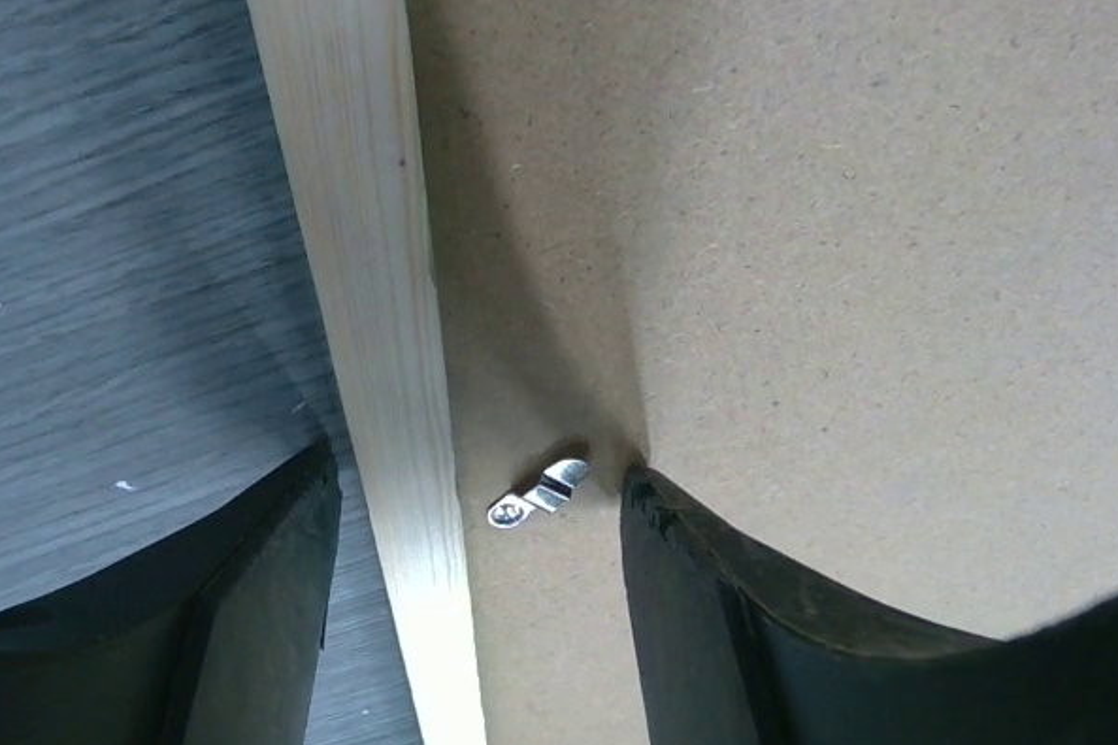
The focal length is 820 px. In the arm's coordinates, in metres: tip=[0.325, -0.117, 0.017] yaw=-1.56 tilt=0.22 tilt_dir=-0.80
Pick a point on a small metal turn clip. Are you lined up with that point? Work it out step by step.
Small metal turn clip: at (534, 493)
Where the gripper would land: (474, 471)
Error right in the image ≈ 0.012 m
Error up in the image ≈ -0.008 m
Image right, in the arm's axes = (cos(yaw), sin(yaw)) = (cos(-1.56), sin(-1.56)) = (0.011, -1.000)
Image up, in the arm's axes = (-sin(yaw), cos(yaw)) = (1.000, 0.011)
Move = error right × image right + error up × image up = 0.012 × (0.011, -1.000) + (-0.008) × (1.000, 0.011) = (-0.008, -0.012) m
Target = tip + move = (0.325, -0.117) + (-0.008, -0.012) = (0.317, -0.129) m
Length of the move = √((-0.008)² + (-0.012)²) = 0.014 m
Lined up (within 0.02 m)? 0.014 < 0.02, so yes
